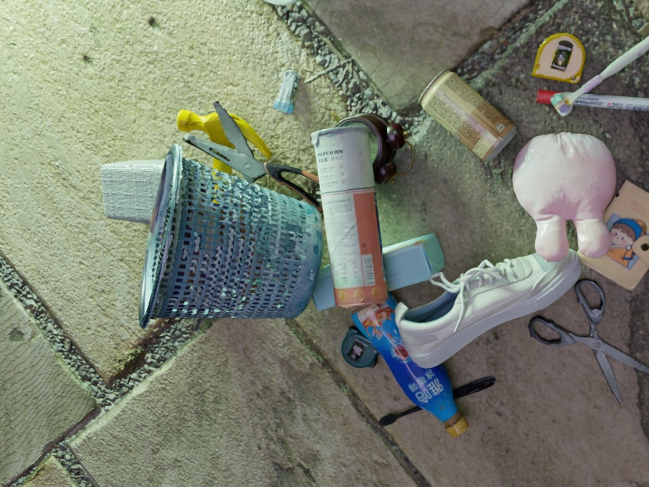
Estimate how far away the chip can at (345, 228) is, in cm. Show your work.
Edges: (340, 126), (359, 306)
Actual size across the line of sight: about 22.3 cm
Apparent size = sqrt((359 - 340)^2 + (306 - 126)^2) = 181 px
Focal length: about 720 px
Depth = focal length * actual size / apparent size = 720 * 22.3 / 181 = 88.7 cm
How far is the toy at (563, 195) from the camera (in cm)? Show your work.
Edges: (559, 132), (558, 261)
Actual size across the line of sight: about 15.4 cm
Apparent size = sqrt((559 - 558)^2 + (261 - 132)^2) = 129 px
Depth = focal length * actual size / apparent size = 720 * 15.4 / 129 = 86.0 cm
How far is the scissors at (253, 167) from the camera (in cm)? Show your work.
Edges: (184, 137), (322, 211)
Actual size across the line of sight: about 21.3 cm
Apparent size = sqrt((322 - 184)^2 + (211 - 137)^2) = 157 px
Depth = focal length * actual size / apparent size = 720 * 21.3 / 157 = 97.7 cm
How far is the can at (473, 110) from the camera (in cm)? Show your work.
Edges: (430, 82), (504, 147)
Actual size across the line of sight: about 12.1 cm
Apparent size = sqrt((504 - 430)^2 + (147 - 82)^2) = 98 px
Depth = focal length * actual size / apparent size = 720 * 12.1 / 98 = 88.9 cm
